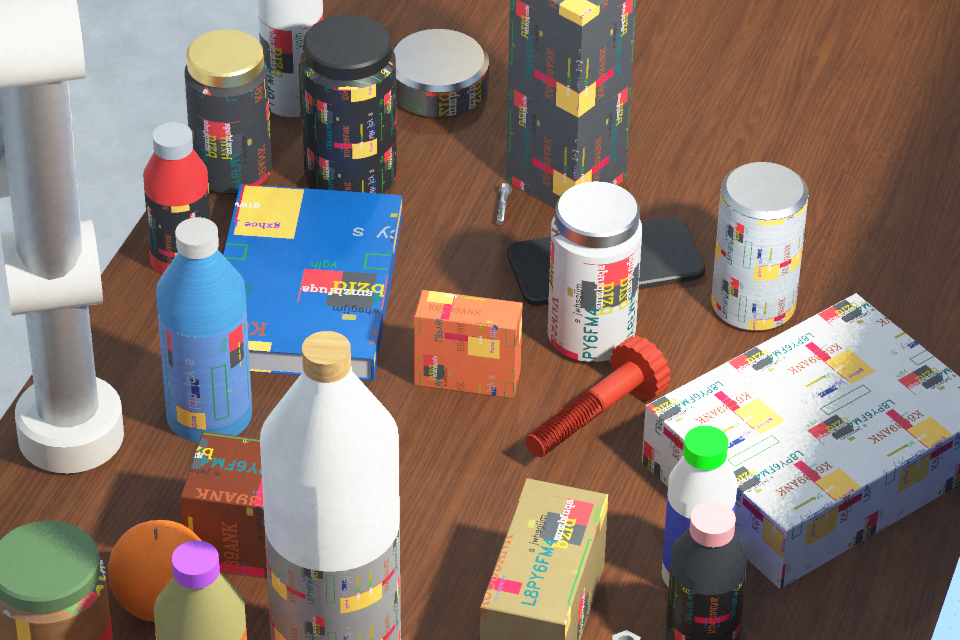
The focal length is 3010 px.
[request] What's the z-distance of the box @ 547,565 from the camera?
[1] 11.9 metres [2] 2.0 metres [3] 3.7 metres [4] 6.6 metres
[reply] 2
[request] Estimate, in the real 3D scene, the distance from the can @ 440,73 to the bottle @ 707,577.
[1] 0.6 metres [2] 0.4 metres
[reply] 1
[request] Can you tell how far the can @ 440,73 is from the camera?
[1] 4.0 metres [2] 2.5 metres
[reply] 2
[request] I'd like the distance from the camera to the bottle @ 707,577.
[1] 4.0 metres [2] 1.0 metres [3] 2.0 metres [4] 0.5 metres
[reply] 3
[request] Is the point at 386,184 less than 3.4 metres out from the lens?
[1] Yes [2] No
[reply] 1
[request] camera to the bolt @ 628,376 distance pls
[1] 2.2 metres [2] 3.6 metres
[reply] 1
